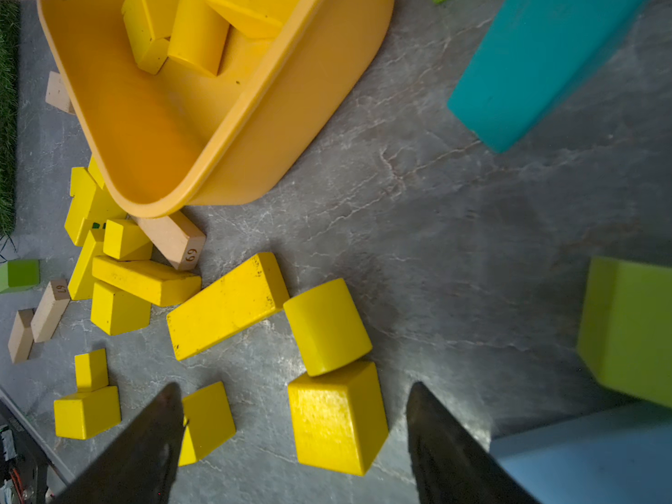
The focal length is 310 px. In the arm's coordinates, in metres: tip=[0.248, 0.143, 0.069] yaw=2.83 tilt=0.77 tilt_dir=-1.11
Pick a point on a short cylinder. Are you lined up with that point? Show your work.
Short cylinder: at (324, 327)
Where the gripper would land if lowered straight down: (337, 370)
Offset right in the picture ≈ -0.006 m
Offset up in the picture ≈ 0.015 m
Picture right, in the arm's axes = (cos(yaw), sin(yaw)) = (cos(2.83), sin(2.83)) = (-0.952, 0.307)
Picture up, in the arm's axes = (-sin(yaw), cos(yaw)) = (-0.307, -0.952)
Move = offset right × picture right + offset up × picture up = -0.006 × (-0.952, 0.307) + 0.015 × (-0.307, -0.952) = (0.001, -0.016) m
Target = tip + move = (0.248, 0.143) + (0.001, -0.016) = (0.249, 0.127) m
Length of the move = √(0.001² + (-0.016)²) = 0.016 m
Lined up (within 0.02 m)? 0.016 < 0.02, so yes
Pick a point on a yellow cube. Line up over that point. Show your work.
Yellow cube: at (337, 417)
Where the gripper would land if lowered straight down: (337, 370)
Offset right in the picture ≈ 0.001 m
Offset up in the picture ≈ -0.016 m
Picture right, in the arm's axes = (cos(yaw), sin(yaw)) = (cos(2.83), sin(2.83)) = (-0.952, 0.307)
Picture up, in the arm's axes = (-sin(yaw), cos(yaw)) = (-0.307, -0.952)
Move = offset right × picture right + offset up × picture up = 0.001 × (-0.952, 0.307) + (-0.016) × (-0.307, -0.952) = (0.004, 0.016) m
Target = tip + move = (0.248, 0.143) + (0.004, 0.016) = (0.252, 0.159) m
Length of the move = √(0.004² + 0.016²) = 0.016 m
Lined up already (within 0.02 m)? 0.016 < 0.02, so yes
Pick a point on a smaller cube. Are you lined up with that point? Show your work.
Smaller cube: at (205, 422)
Where the gripper would land if lowered straight down: (337, 370)
Offset right in the picture ≈ -0.087 m
Offset up in the picture ≈ -0.048 m
Picture right, in the arm's axes = (cos(yaw), sin(yaw)) = (cos(2.83), sin(2.83)) = (-0.952, 0.307)
Picture up, in the arm's axes = (-sin(yaw), cos(yaw)) = (-0.307, -0.952)
Move = offset right × picture right + offset up × picture up = -0.087 × (-0.952, 0.307) + (-0.048) × (-0.307, -0.952) = (0.098, 0.019) m
Target = tip + move = (0.248, 0.143) + (0.098, 0.019) = (0.346, 0.162) m
Length of the move = √(0.098² + 0.019²) = 0.100 m
Lined up (within 0.02 m)? 0.100 ≥ 0.02, so no
